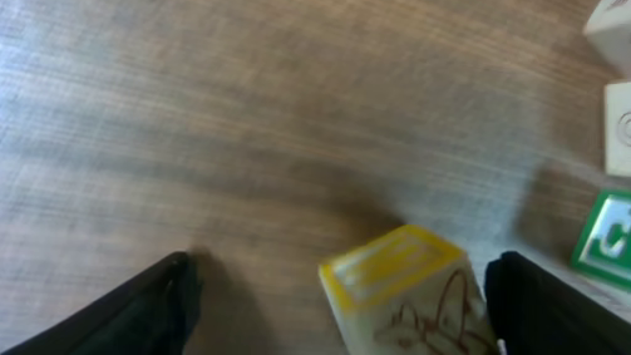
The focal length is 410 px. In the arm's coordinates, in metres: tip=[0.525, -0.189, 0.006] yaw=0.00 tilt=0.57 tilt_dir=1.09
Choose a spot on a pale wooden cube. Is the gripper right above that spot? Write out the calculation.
Pale wooden cube: at (400, 285)
Where the gripper would land: (342, 274)
Error right in the picture ≈ 0.008 m
Error up in the picture ≈ 0.001 m
Picture right, in the arm's axes = (cos(yaw), sin(yaw)) = (cos(0.00), sin(0.00)) = (1.000, 0.000)
Picture up, in the arm's axes = (-sin(yaw), cos(yaw)) = (0.000, 1.000)
Move = error right * picture right + error up * picture up = 0.008 * (1.000, 0.000) + 0.001 * (0.000, 1.000) = (0.008, 0.001) m
New position = tip + move = (0.525, -0.189) + (0.008, 0.001) = (0.533, -0.188) m
Length of the move = sqrt(0.008^2 + 0.001^2) = 0.008 m
Lined up (within 0.02 m)? 0.008 < 0.02, so yes
